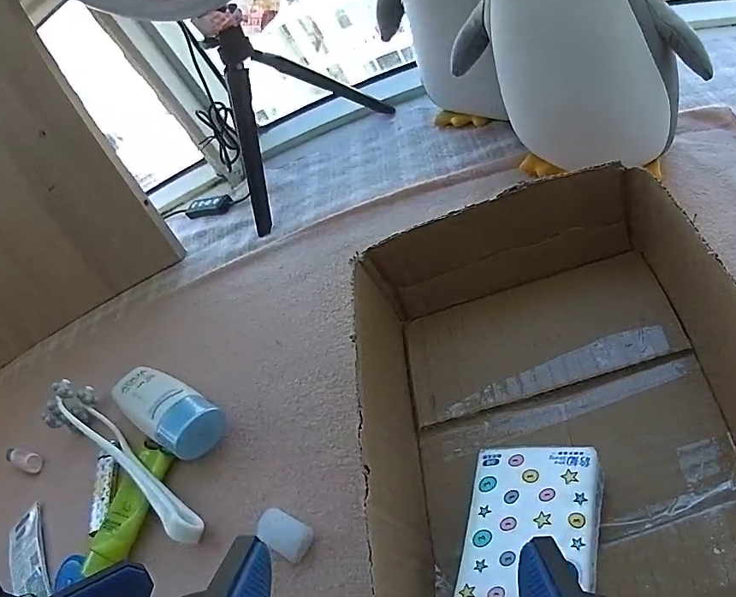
**I want to know how far the surface at (401, 285) is from the camera.**
around 0.311 m

**I want the one farther from the camera, the surface at (587, 350) or the surface at (109, 352).**
the surface at (109, 352)

**I need to know which is nearer the camera, the surface at (664, 494) or the surface at (660, 334).**
the surface at (664, 494)

**Any idea how far the surface at (660, 334) is from the surface at (109, 352)?**
around 0.486 m

**Which object has the greater depth, the surface at (406, 67) or the surface at (388, 259)?**
the surface at (406, 67)

